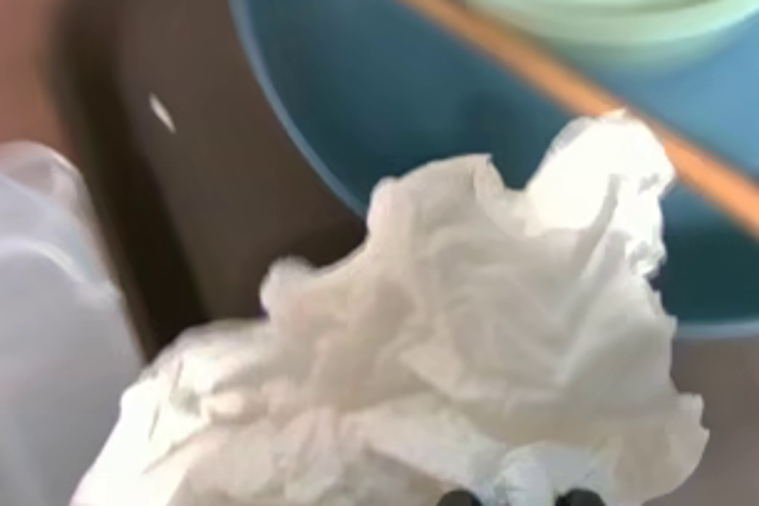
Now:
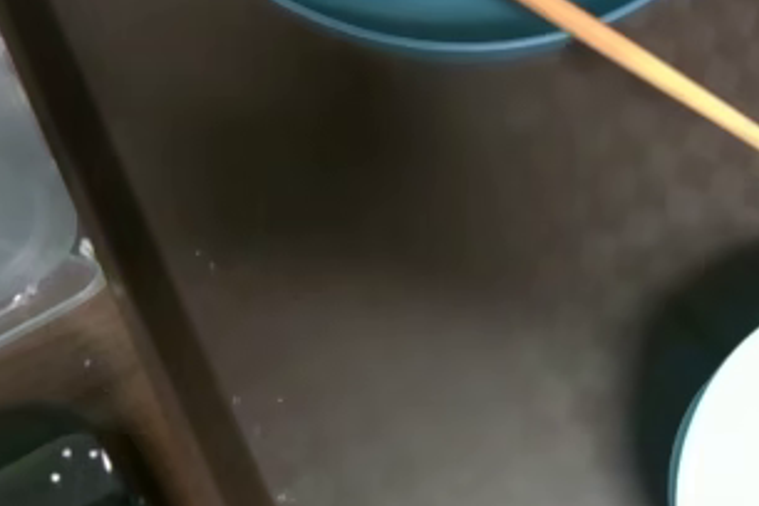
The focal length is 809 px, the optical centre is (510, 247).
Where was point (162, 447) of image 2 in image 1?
out of view
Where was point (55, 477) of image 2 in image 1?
out of view
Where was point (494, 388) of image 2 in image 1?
out of view
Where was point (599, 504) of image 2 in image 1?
out of view
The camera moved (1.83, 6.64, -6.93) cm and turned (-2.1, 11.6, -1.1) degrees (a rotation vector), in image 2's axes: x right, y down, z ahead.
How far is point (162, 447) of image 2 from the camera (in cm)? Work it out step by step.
Same point in image 1: out of view, so can't triangulate
Depth by eye ≈ 24.6 cm
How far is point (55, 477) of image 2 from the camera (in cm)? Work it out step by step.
Same point in image 1: out of view, so can't triangulate
Depth by eye ≈ 24.2 cm
